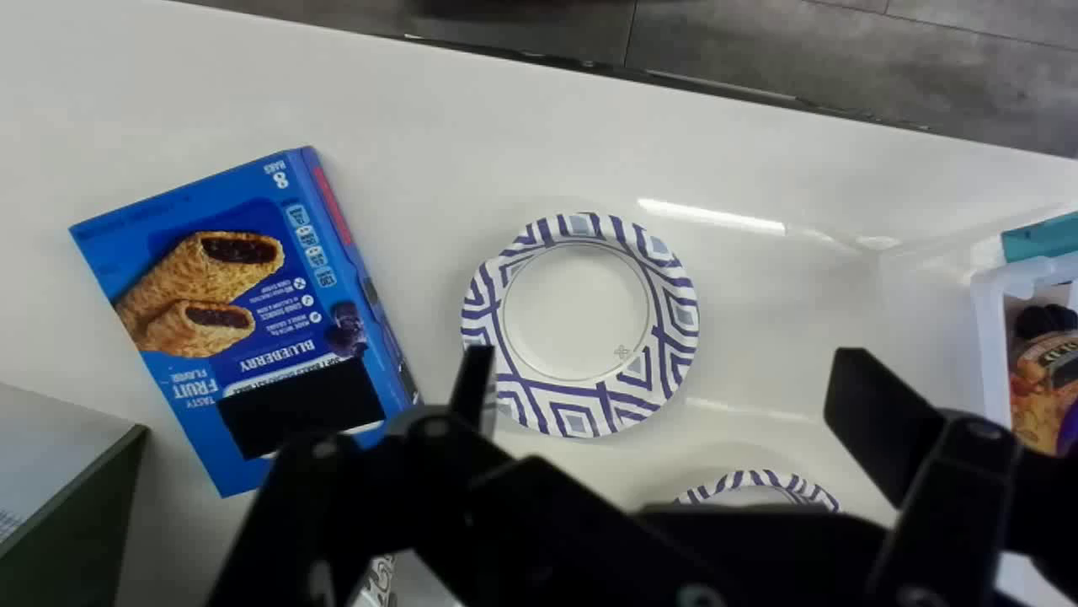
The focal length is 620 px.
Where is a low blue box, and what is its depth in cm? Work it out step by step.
Position in the image: (226, 264)
Edge pixels: (148, 367), (367, 273)
Span in pixels = sqrt((367 - 148)**2 + (367 - 273)**2) = 238 px
Actual span ~ 14.8 cm
Distance = focal length * actual span / span in pixels = 620 * 14.8 / 238 = 38.6 cm
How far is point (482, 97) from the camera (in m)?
0.379
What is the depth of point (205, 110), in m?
0.381
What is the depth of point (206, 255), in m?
0.366
